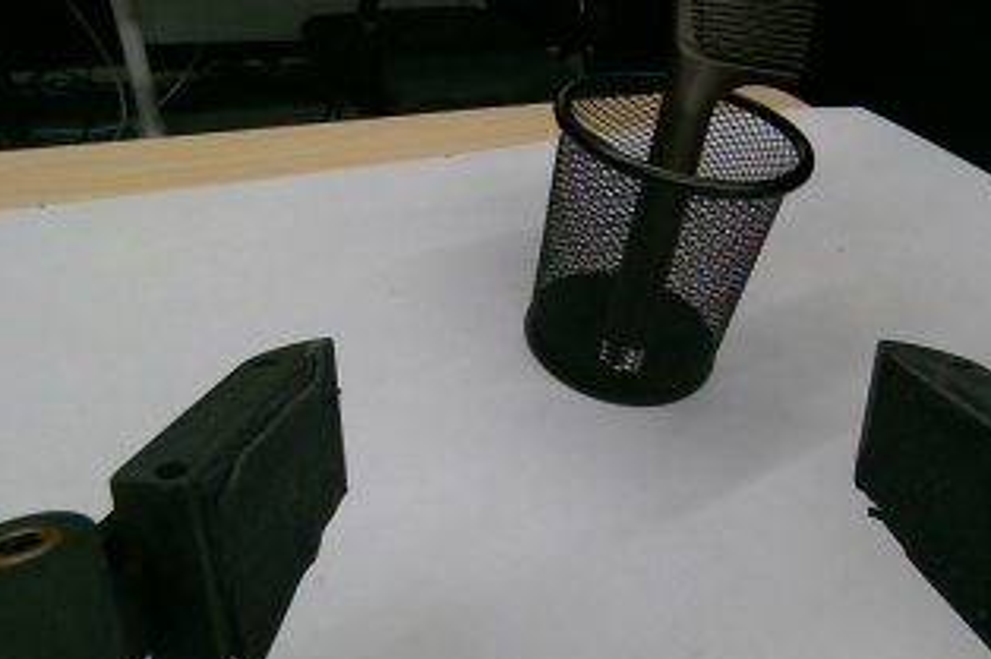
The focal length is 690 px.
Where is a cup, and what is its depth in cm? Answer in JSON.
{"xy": [670, 238], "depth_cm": 22.0}
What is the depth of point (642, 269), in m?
0.230
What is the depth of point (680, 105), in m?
0.199
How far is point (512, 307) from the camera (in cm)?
30.5
